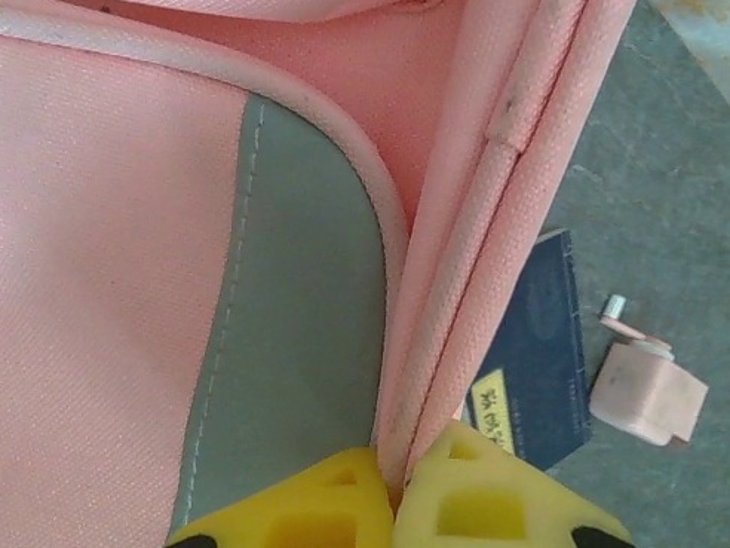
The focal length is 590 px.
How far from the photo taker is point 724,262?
1.810 ft

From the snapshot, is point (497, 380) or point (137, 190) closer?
point (137, 190)

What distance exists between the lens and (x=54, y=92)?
0.151m

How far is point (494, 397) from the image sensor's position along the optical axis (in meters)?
0.417

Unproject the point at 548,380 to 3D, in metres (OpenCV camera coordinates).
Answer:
(0.140, 0.081, 0.444)

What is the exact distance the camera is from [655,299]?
0.507 m

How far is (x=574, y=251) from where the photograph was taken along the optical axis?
17.64 inches

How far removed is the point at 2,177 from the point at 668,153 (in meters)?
0.490

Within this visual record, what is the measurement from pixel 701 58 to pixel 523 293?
0.899 ft

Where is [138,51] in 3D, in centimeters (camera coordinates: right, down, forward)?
(-5.7, -5.6, 14.7)

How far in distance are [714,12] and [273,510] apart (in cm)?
50.9

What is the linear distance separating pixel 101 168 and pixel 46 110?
0.76 inches

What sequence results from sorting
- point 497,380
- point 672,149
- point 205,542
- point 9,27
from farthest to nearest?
point 672,149, point 497,380, point 9,27, point 205,542

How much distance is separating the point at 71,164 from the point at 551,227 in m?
0.350

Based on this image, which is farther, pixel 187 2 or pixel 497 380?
pixel 497 380

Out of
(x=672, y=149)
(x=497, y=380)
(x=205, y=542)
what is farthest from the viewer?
(x=672, y=149)

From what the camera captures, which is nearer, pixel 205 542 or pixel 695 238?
pixel 205 542

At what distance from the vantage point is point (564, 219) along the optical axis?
1.432ft

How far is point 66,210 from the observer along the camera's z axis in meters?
0.159

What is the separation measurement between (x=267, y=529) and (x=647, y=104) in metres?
0.487

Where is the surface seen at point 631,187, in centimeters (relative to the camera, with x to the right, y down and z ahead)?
(21.9, -7.1, 46.7)

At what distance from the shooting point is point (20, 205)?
15.7 cm

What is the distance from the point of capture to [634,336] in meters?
0.478
